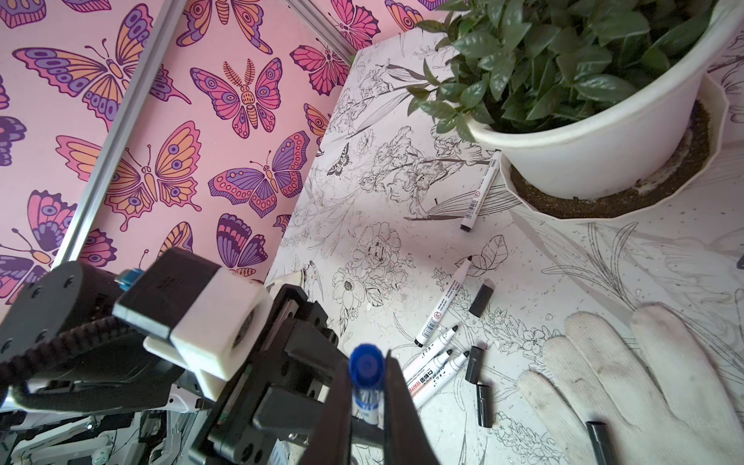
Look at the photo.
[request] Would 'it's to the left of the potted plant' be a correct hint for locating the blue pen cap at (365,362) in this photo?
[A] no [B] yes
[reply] B
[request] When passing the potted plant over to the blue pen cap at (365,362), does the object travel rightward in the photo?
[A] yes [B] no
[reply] B
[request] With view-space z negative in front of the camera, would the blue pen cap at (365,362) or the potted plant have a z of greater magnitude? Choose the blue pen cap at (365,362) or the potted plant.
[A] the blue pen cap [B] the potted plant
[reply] B
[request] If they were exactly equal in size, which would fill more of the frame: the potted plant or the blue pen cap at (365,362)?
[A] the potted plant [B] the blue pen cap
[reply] B
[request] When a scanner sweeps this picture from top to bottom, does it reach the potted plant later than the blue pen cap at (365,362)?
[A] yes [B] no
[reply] B
